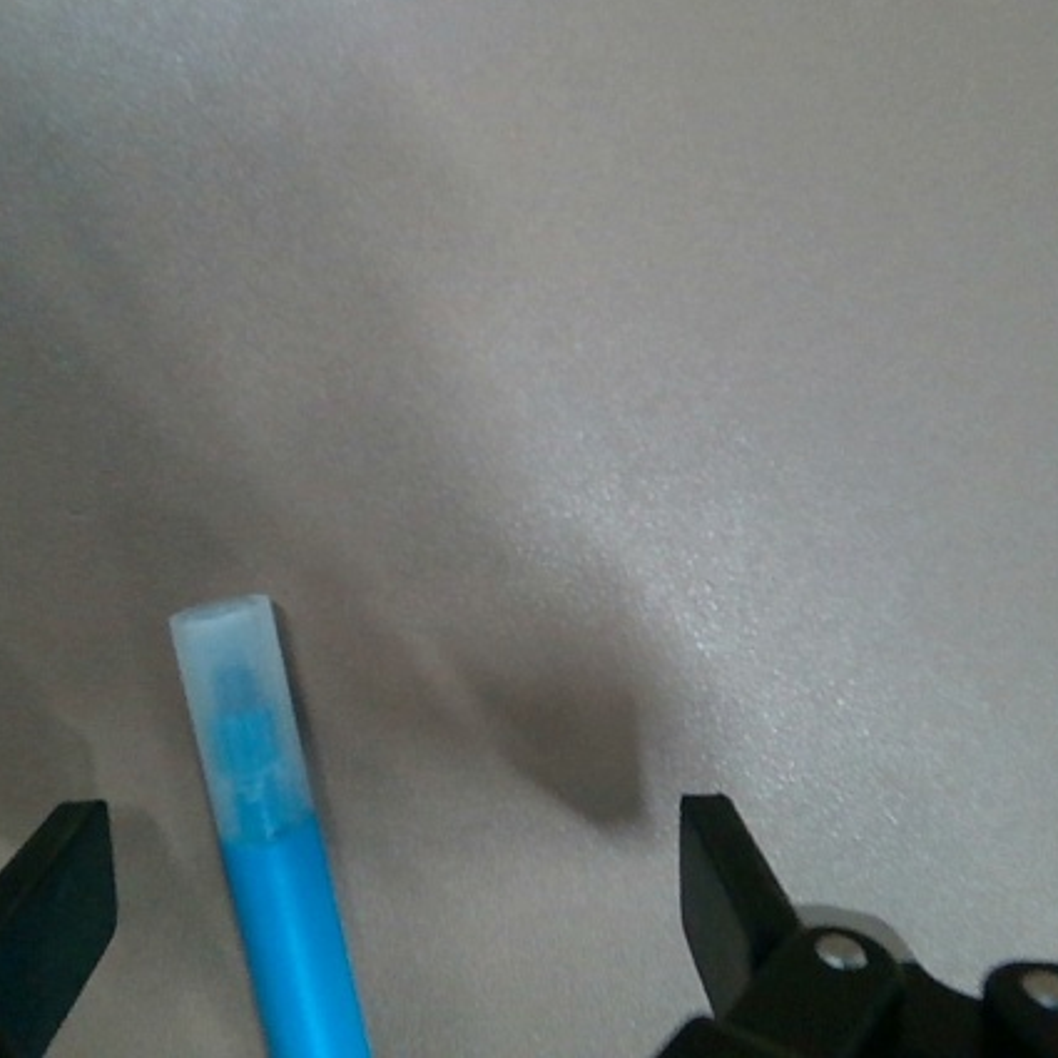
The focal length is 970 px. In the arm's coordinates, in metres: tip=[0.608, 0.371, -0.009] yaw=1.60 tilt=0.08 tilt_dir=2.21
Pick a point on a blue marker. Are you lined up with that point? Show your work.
Blue marker: pixel (275, 872)
Where the gripper would land: (398, 815)
Error right in the image ≈ -0.018 m
Error up in the image ≈ 0.001 m
Image right, in the arm's axes = (cos(yaw), sin(yaw)) = (cos(1.60), sin(1.60)) = (-0.029, 1.000)
Image up, in the arm's axes = (-sin(yaw), cos(yaw)) = (-1.000, -0.029)
Move = error right × image right + error up × image up = -0.018 × (-0.029, 1.000) + 0.001 × (-1.000, -0.029) = (0.000, -0.018) m
Goal = tip + move = (0.608, 0.371) + (0.000, -0.018) = (0.608, 0.353) m
Distance to move = √(0.000² + (-0.018)²) = 0.018 m
Lined up (within 0.02 m)? 0.018 < 0.02, so yes
